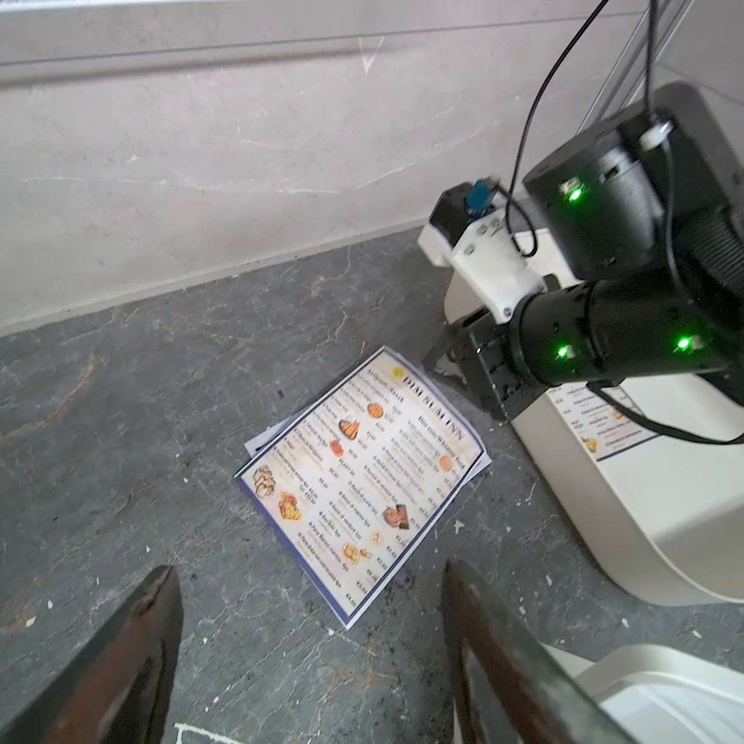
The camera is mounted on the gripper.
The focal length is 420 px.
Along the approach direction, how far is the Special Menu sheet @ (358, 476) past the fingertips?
About 23.5 cm.
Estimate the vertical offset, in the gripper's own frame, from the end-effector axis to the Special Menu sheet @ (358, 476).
Down: 18.0 cm.
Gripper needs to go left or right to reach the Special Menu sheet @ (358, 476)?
Right.
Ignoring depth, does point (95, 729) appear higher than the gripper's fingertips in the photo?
No.
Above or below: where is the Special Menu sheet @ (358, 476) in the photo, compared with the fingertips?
Above.
